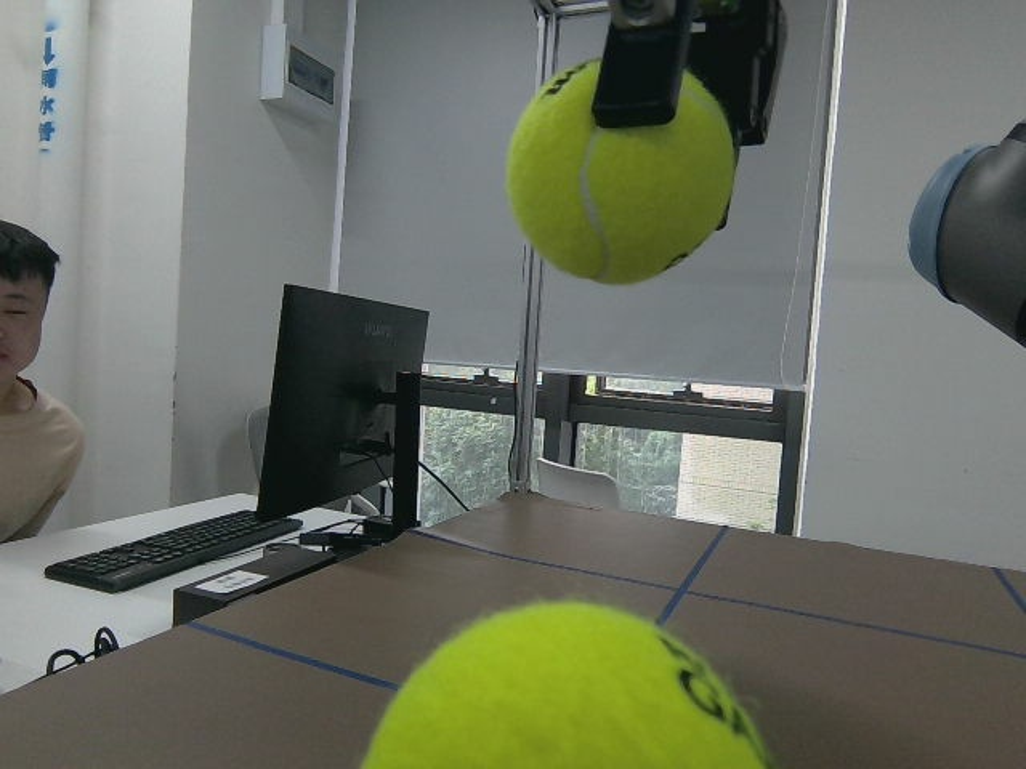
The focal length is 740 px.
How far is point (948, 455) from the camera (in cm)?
216.4
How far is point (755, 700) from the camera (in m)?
0.64
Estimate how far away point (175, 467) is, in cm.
223.3
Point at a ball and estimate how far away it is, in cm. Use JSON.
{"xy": [614, 204], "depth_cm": 21.0}
